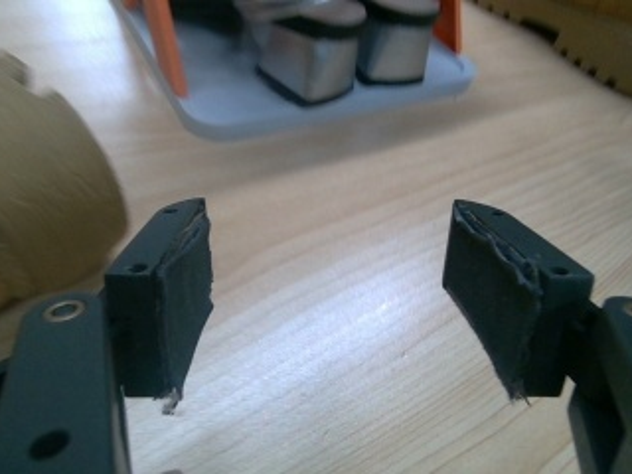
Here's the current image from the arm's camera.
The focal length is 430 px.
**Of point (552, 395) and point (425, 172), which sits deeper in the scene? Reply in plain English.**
It's point (425, 172).

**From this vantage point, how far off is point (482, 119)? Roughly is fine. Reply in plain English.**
Somewhere near 33 cm.

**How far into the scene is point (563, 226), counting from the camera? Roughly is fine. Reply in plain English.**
About 27 cm.

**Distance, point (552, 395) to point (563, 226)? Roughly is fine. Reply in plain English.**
~22 cm

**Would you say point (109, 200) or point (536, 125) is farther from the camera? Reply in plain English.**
Point (536, 125) is further away.

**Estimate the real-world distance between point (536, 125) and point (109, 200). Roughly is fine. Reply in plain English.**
About 32 cm, straight-line.

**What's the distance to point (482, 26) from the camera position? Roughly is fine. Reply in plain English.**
It's 44 cm away.

